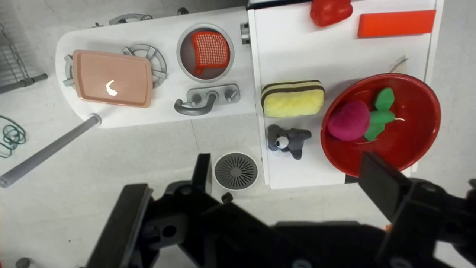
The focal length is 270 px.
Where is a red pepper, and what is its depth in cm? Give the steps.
Pixel: (331, 11)
Opposite edges: (310, 13), (351, 13)
Span in pixels = 351 - 310 = 41 px
True span: about 5.1 cm
Depth = focal length * true span / span in pixels = 270 * 5.1 / 41 = 33.6 cm
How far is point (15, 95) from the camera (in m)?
1.286
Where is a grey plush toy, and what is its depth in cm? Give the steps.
Pixel: (285, 140)
Opposite edges: (268, 132), (303, 145)
Span in pixels = sqrt((303 - 268)^2 + (145 - 132)^2) = 37 px
True span: about 5.7 cm
Depth = focal length * true span / span in pixels = 270 * 5.7 / 37 = 41.6 cm
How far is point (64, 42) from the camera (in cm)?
76.2
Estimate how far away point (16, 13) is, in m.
1.136
